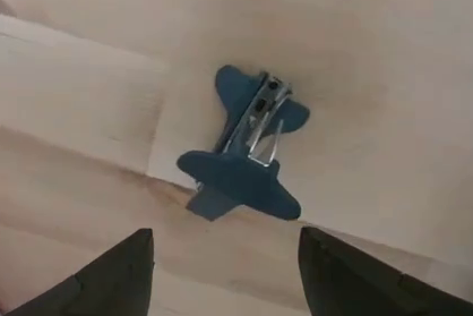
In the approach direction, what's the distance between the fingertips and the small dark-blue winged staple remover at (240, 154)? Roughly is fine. 4cm
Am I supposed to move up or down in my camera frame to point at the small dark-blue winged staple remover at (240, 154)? Up
